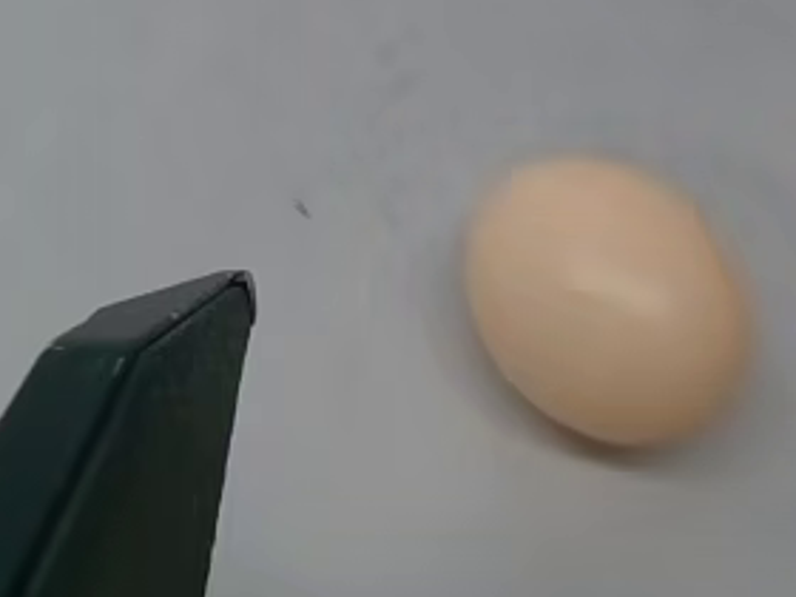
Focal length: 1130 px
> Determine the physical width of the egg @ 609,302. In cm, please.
About 3.7 centimeters.
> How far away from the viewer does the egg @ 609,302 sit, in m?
About 0.155 meters.
